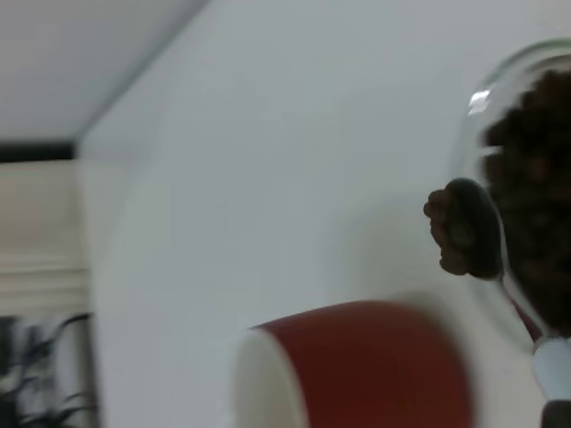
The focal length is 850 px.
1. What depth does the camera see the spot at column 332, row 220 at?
Maybe 49 cm.
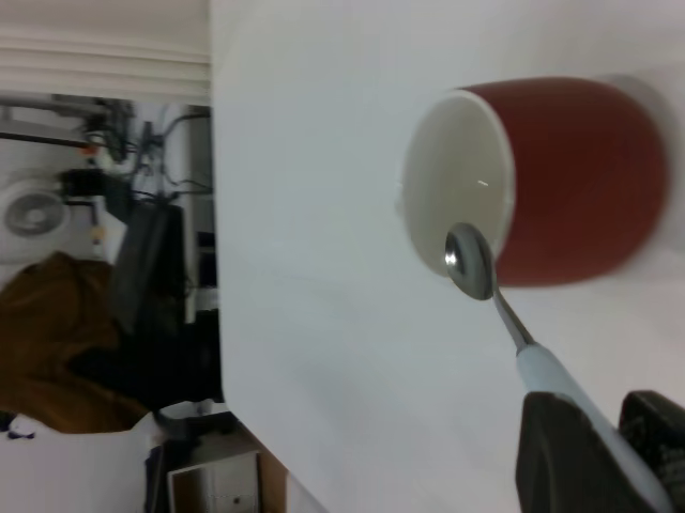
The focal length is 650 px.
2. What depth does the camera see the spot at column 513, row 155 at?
Maybe 24 cm.
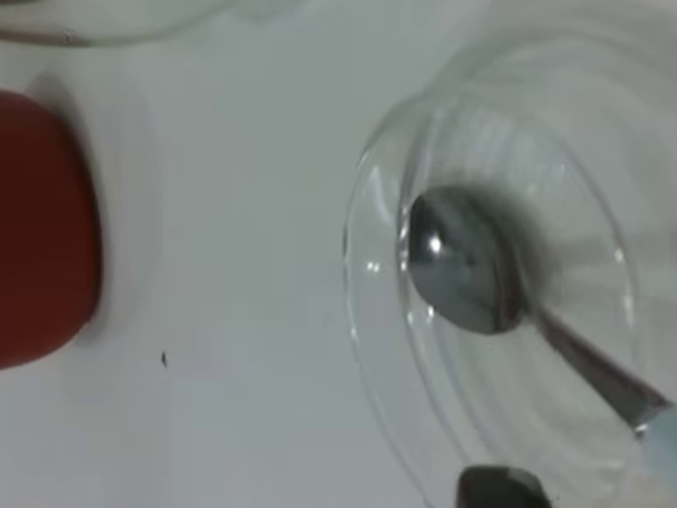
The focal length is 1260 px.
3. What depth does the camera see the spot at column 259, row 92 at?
Maybe 29 cm.
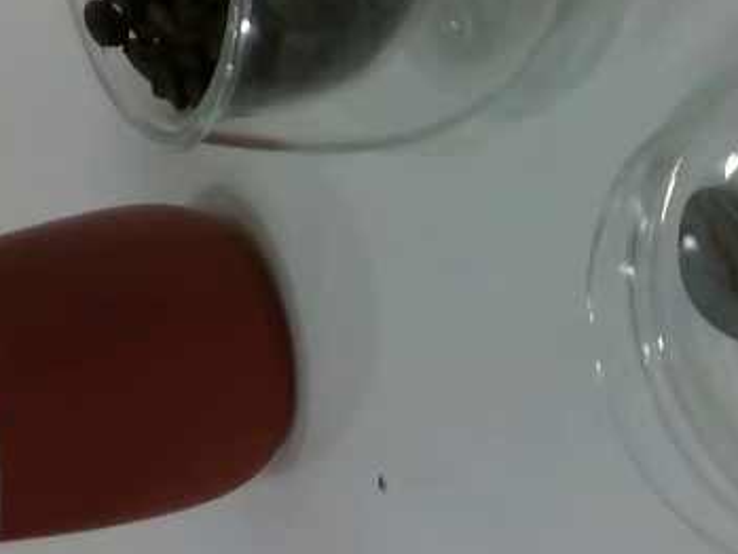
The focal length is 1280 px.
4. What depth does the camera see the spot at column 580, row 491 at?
Maybe 28 cm.
